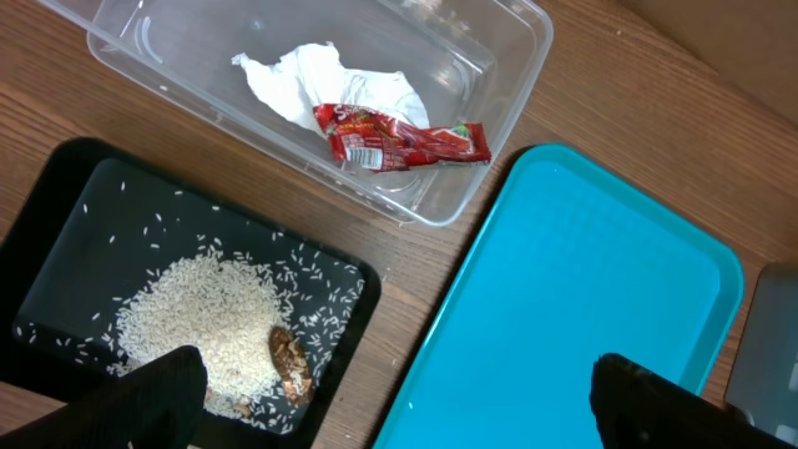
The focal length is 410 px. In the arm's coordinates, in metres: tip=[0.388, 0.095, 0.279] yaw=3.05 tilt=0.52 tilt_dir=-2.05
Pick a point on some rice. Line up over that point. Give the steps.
Rice: at (208, 306)
Going straight down, the gripper lands at: (335, 268)
Offset right in the image ≈ -0.108 m
Offset up in the image ≈ -0.032 m
Image right, in the arm's axes = (cos(yaw), sin(yaw)) = (cos(3.05), sin(3.05)) = (-0.996, 0.091)
Image up, in the arm's axes = (-sin(yaw), cos(yaw)) = (-0.091, -0.996)
Move = offset right × image right + offset up × image up = -0.108 × (-0.996, 0.091) + (-0.032) × (-0.091, -0.996) = (0.110, 0.022) m
New position = tip + move = (0.388, 0.095) + (0.110, 0.022) = (0.498, 0.117) m
Length of the move = √(0.110² + 0.022²) = 0.112 m
Already lined up (within 0.02 m)? 0.112 ≥ 0.02, so no
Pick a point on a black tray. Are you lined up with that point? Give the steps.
Black tray: at (92, 270)
Going straight down, the gripper lands at: (335, 268)
Offset right in the image ≈ -0.199 m
Offset up in the image ≈ 0.000 m
Image right, in the arm's axes = (cos(yaw), sin(yaw)) = (cos(3.05), sin(3.05)) = (-0.996, 0.091)
Image up, in the arm's axes = (-sin(yaw), cos(yaw)) = (-0.091, -0.996)
Move = offset right × image right + offset up × image up = -0.199 × (-0.996, 0.091) + 0.000 × (-0.091, -0.996) = (0.198, -0.018) m
New position = tip + move = (0.388, 0.095) + (0.198, -0.018) = (0.586, 0.077) m
Length of the move = √(0.198² + (-0.018)²) = 0.199 m
Lined up (within 0.02 m)? 0.199 ≥ 0.02, so no
